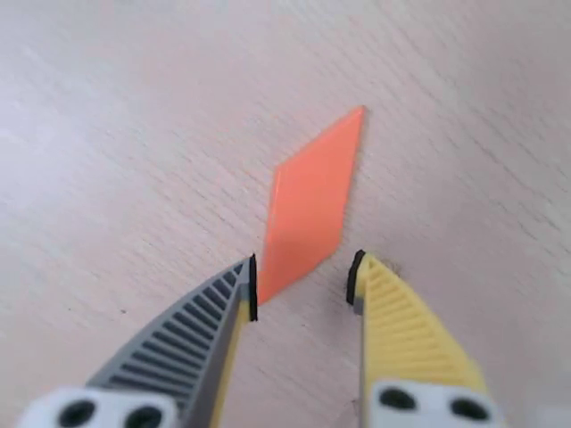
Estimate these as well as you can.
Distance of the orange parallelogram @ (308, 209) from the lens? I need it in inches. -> 5.3 inches
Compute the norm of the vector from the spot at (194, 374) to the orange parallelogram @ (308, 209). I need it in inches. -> 2.7 inches
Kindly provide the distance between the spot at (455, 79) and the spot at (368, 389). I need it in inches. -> 4.2 inches
